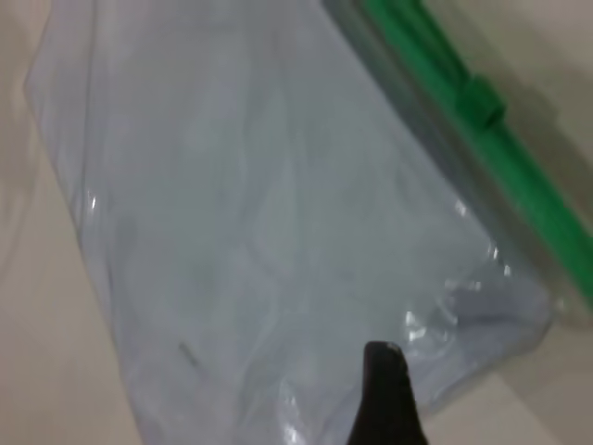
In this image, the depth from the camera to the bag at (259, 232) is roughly 0.223 m.
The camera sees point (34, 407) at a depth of 0.410 m.
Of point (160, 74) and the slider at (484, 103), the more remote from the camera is point (160, 74).
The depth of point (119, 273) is 0.310 m.
